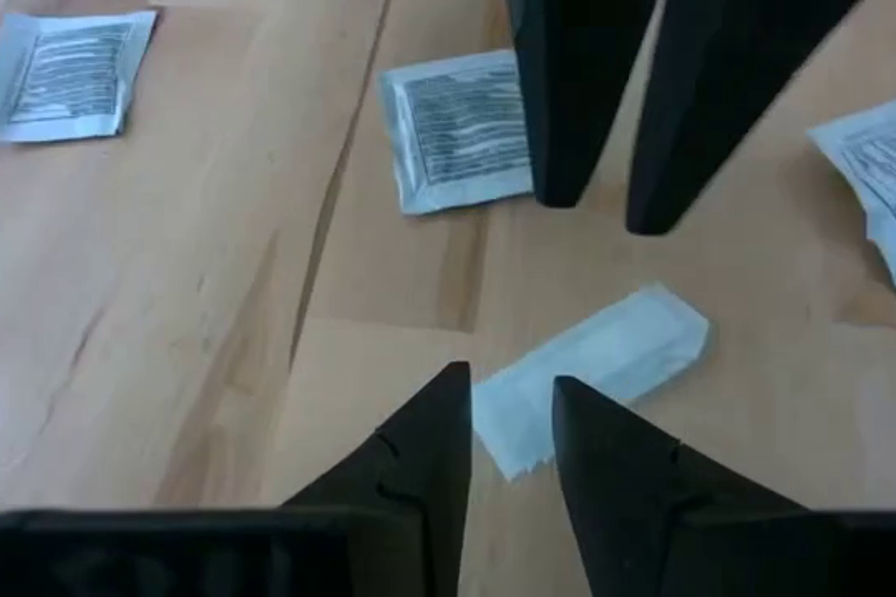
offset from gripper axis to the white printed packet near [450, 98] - Left 1.4 cm, up 5.8 cm
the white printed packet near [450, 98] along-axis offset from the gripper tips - 7.7 cm
